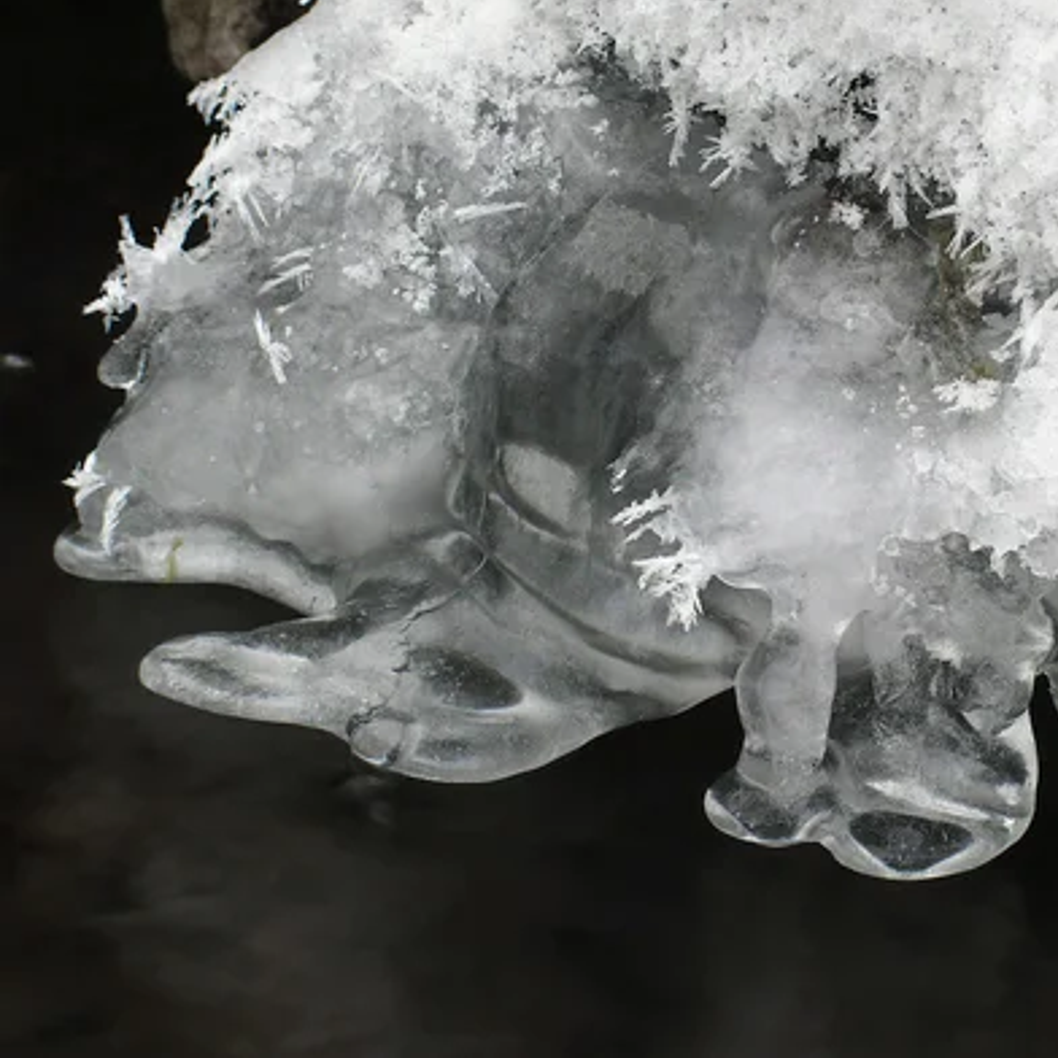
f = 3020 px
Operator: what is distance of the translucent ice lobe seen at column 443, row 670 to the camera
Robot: ~59.6 cm
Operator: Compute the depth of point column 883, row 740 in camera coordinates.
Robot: ~57.3 cm
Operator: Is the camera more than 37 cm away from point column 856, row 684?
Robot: yes
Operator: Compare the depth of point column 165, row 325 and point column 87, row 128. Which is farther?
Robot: point column 87, row 128
